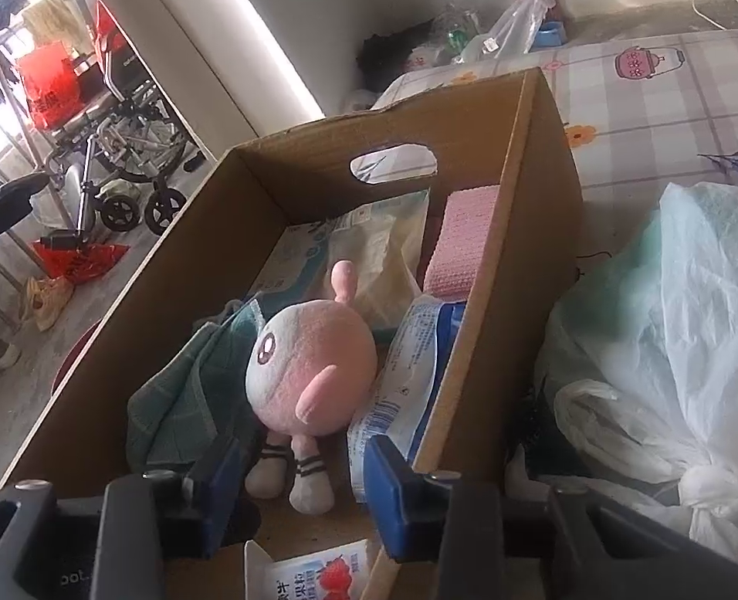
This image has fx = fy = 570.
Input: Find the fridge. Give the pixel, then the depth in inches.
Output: I can't spot any fridge.
Input: Depth of the white strawberry pouch @ (314, 577) from the viewer? Reply in plain English.
Output: About 9.5in from the camera.
Input: What's the length of the vector from the point at (117, 85) to the open cardboard box @ (546, 167)? Reply in plain English.
Output: Around 72.0in, point to point.
Input: Point to a pink plush doll, then give the depth in inches.
Output: (314, 368), 12.6in
